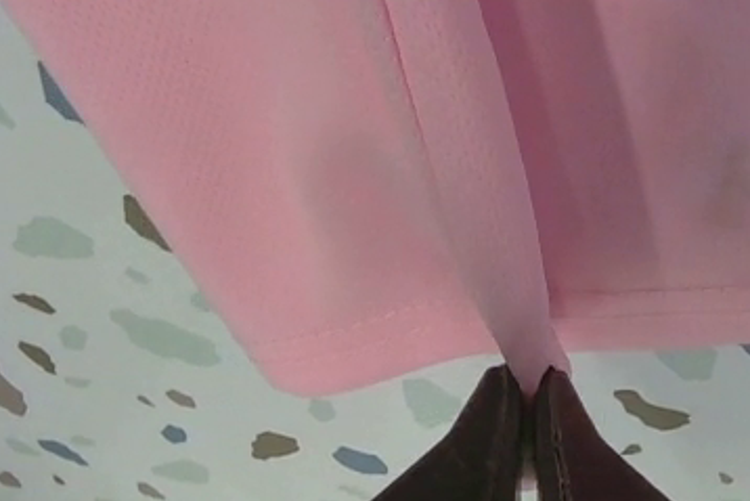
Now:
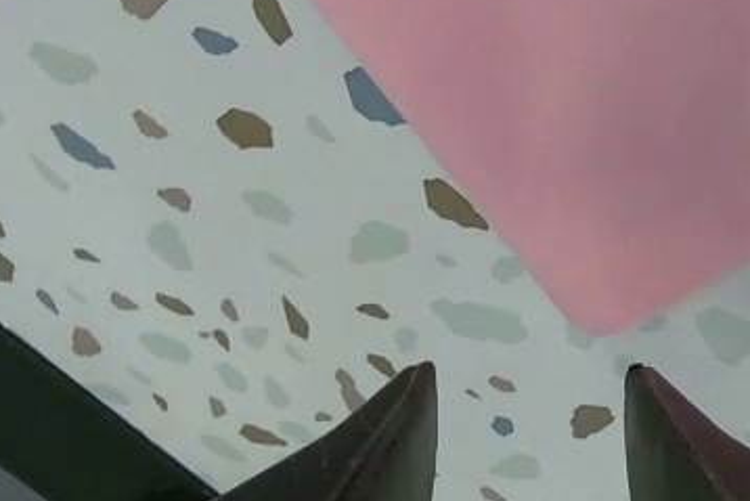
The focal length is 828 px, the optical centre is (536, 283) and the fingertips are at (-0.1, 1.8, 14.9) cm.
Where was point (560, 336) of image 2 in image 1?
[256, 370]
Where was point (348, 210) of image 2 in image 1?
[19, 199]
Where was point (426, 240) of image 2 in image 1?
[116, 251]
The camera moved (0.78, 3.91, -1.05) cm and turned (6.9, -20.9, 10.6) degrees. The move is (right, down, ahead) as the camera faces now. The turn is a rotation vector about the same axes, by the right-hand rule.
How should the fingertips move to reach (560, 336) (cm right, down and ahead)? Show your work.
In image 1: (256, 370)
Lens distortion: small
With the camera's turn undone = (256, 370) rotated by (-6.9, 20.9, -10.6) degrees = (593, 488)
Shift in y = 488 − 336 = 152 px
Pixels from centre = 488 − 283 = 205 px
Depth = (focal length × move down − pixels from centre × move ahead) / shift = (828 × 3.91 − 205 × (-1.05)) / 152 = (3237.48 − (-215.25)) / 152 = 3452.73 / 152 = 22.7 cm
Right of the camera = (x − centre x) × depth / focal length = (560 − 536) × 22.7 / 828 = 0.7 cm
Down from the camera = (y − centre y) × depth / focal length = (336 − 283) × 22.7 / 828 = 1.5 cm
From the fingertips = (right, down, depth) − fingertips = (0.7, 1.5, 22.7) − (-0.1, 1.8, 14.9) = (0.8, -0.3, 7.8) cm
Between the fingers? no
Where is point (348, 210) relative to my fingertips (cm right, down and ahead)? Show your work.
In image 1: (19, 199)
Lens distortion: small
With the camera's turn undone = (19, 199) rotated by (-6.9, 20.9, -10.6) degrees = (376, 362)
Shift in y = 362 − 210 = 152 px
Pixels from centre = 362 − 283 = 79 px
Depth = (focal length × move down − pixels from centre × move ahead) / shift = (828 × 3.91 − 79 × (-1.05)) / 152 = (3237.48 − (-82.95)) / 152 = 3320.43 / 152 = 21.8 cm
Right of the camera = (x − centre x) × depth / focal length = (348 − 536) × 21.8 / 828 = -4.9 cm
Down from the camera = (y − centre y) × depth / focal length = (210 − 283) × 21.8 / 828 = -1.9 cm
From the fingertips = (right, down, depth) − fingertips = (-4.9, -1.9, 21.8) − (-0.1, 1.8, 14.9) = (-4.8, -3.7, 6.9) cm
Between the fingers? no
